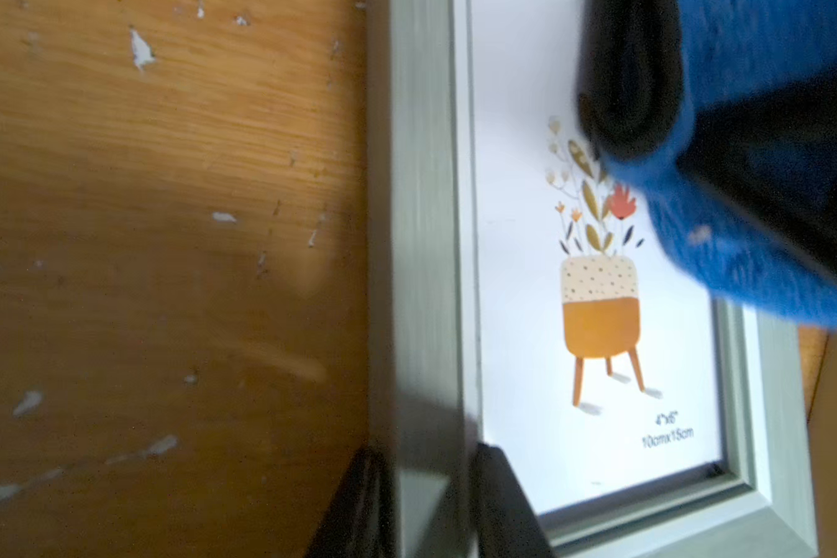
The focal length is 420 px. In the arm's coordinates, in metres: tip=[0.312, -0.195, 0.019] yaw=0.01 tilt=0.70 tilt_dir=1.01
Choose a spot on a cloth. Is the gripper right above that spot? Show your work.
Cloth: at (765, 13)
Going straight down, the gripper lands at: (411, 460)
Offset right in the image ≈ 0.083 m
Offset up in the image ≈ 0.101 m
Image right, in the arm's axes = (cos(yaw), sin(yaw)) = (cos(0.01), sin(0.01)) = (1.000, 0.010)
Image up, in the arm's axes = (-sin(yaw), cos(yaw)) = (-0.010, 1.000)
Move = offset right × image right + offset up × image up = 0.083 × (1.000, 0.010) + 0.101 × (-0.010, 1.000) = (0.082, 0.102) m
Target = tip + move = (0.312, -0.195) + (0.082, 0.102) = (0.394, -0.093) m
Length of the move = √(0.082² + 0.102²) = 0.131 m
Lined up (within 0.02 m)? 0.131 ≥ 0.02, so no
